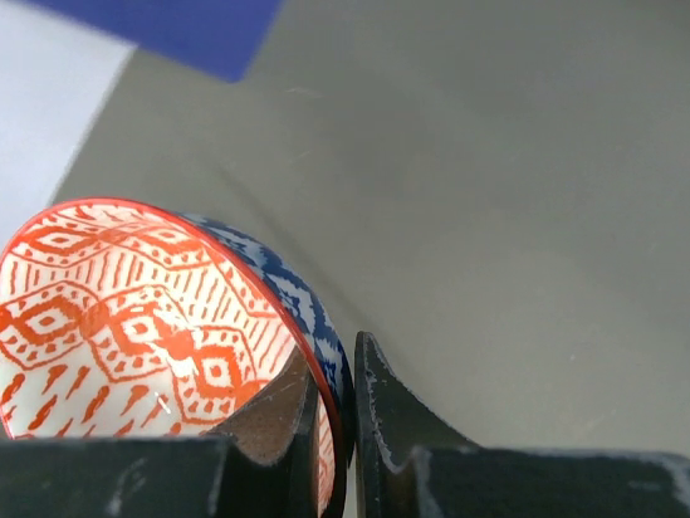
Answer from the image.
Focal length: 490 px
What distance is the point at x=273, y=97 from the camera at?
0.379 meters
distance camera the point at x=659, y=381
0.283 meters
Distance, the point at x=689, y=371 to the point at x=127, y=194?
0.453 meters
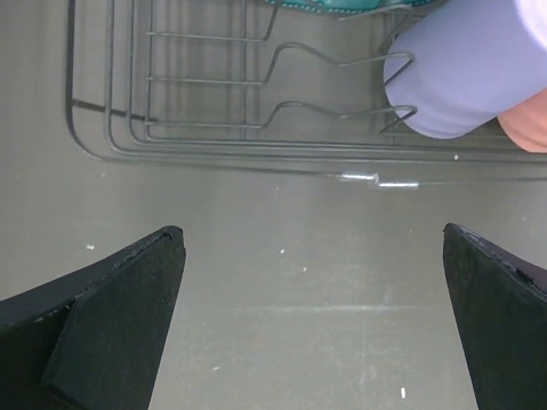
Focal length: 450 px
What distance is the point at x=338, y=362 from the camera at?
0.333 meters
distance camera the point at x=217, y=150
0.321 meters
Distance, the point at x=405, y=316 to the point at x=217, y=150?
0.189 meters
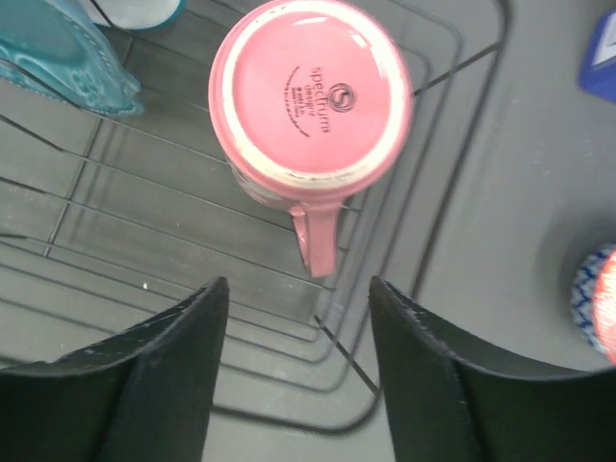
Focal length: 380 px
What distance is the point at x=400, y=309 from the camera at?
0.108 meters
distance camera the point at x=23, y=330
0.264 meters
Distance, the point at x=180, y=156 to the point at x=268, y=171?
0.150 meters
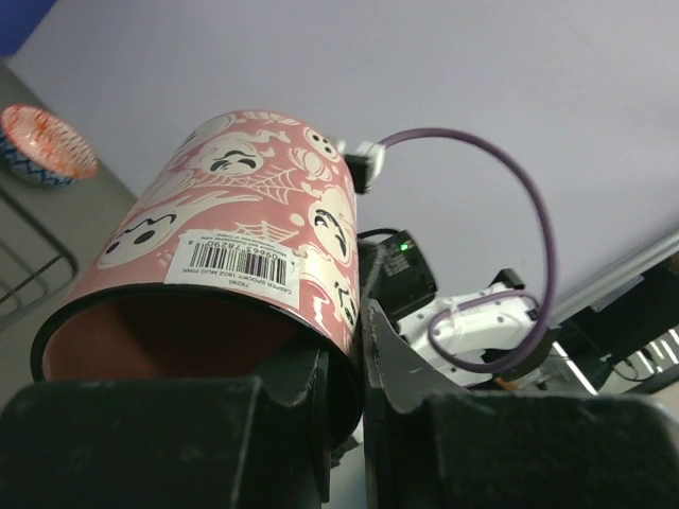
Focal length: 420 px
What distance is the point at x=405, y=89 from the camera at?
0.690 meters
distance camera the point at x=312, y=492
0.066 meters
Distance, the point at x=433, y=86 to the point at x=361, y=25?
0.151 meters
